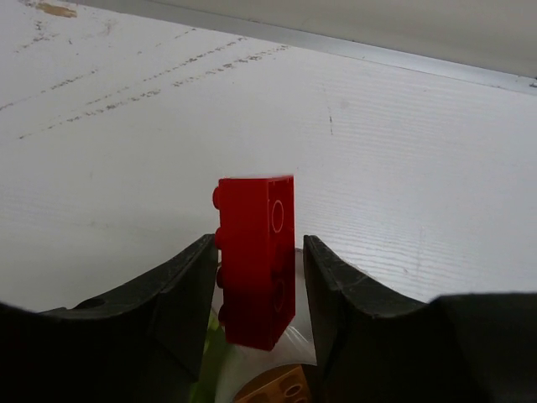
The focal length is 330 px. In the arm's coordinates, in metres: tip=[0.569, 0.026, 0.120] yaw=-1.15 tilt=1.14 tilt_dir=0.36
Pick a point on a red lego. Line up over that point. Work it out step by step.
Red lego: at (254, 237)
Where the gripper would land: (258, 242)
Offset right in the picture ~ -0.003 m
Offset up in the picture ~ -0.001 m
Picture right, in the arm's axes = (cos(yaw), sin(yaw)) = (cos(-1.15), sin(-1.15)) = (0.408, -0.913)
Picture up, in the arm's axes = (-sin(yaw), cos(yaw)) = (0.913, 0.408)
Move = offset right * picture right + offset up * picture up = -0.003 * (0.408, -0.913) + (-0.001) * (0.913, 0.408) = (-0.002, 0.002) m
Goal = tip + move = (0.569, 0.026) + (-0.002, 0.002) = (0.567, 0.028) m
Length of the move = sqrt((-0.002)**2 + 0.002**2) = 0.003 m
Lined up already (within 0.02 m)? 0.003 < 0.02, so yes
